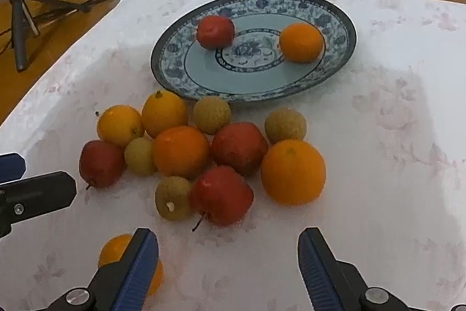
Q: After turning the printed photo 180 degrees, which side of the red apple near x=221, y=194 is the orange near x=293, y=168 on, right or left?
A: left
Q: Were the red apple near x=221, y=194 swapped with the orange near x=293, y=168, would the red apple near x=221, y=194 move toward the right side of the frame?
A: yes
